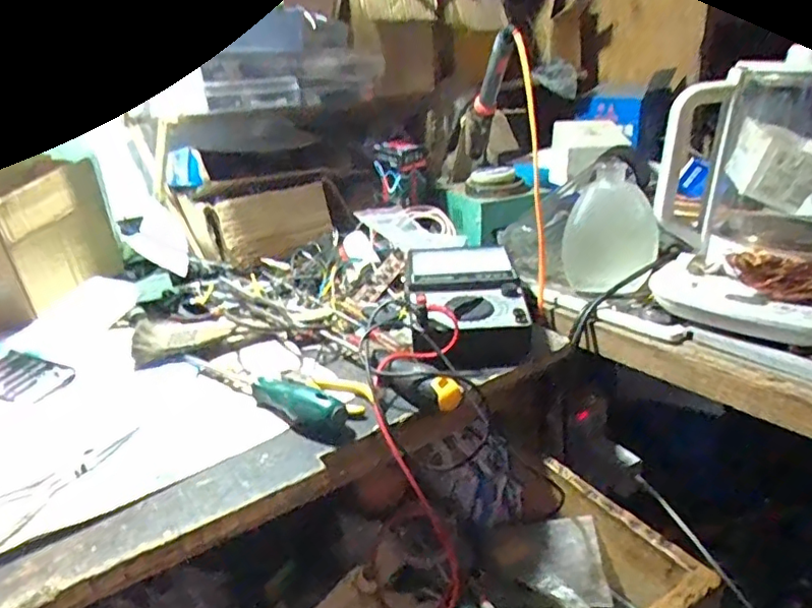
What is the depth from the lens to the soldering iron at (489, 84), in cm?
71.0
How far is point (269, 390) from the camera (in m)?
0.507
